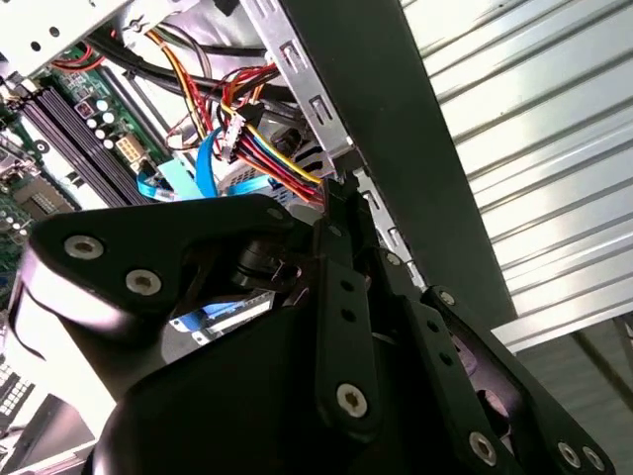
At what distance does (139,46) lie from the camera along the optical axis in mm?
291

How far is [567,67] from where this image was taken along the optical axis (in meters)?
0.314

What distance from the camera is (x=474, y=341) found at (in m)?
0.108

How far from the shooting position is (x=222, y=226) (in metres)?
0.097

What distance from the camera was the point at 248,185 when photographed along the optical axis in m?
0.277

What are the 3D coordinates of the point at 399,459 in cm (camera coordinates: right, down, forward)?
(1.4, 3.9, 6.7)

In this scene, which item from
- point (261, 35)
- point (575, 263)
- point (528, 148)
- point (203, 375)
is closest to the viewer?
point (203, 375)

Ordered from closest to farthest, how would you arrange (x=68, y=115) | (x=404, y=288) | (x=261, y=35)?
(x=404, y=288), (x=261, y=35), (x=68, y=115)

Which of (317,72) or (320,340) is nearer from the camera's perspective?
(320,340)

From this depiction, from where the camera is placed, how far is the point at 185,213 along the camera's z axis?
0.094 metres

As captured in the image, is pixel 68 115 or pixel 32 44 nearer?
pixel 32 44

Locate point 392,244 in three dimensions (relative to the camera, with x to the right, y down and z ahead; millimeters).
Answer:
(38, 5, 194)

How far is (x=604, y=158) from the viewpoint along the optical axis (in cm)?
35.7

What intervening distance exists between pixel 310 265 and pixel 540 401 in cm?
6.4

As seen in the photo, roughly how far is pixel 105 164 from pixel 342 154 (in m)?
0.242

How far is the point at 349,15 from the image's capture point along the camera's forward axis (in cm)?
13.7

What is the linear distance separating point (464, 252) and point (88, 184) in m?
0.307

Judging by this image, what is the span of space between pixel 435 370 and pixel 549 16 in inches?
12.93

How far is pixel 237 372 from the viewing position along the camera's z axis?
0.224ft

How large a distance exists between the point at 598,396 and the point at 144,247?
2058 millimetres

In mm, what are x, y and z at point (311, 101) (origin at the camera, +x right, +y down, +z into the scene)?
(-2, -54, 156)

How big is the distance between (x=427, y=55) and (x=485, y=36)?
4.5 centimetres

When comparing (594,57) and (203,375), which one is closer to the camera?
(203,375)
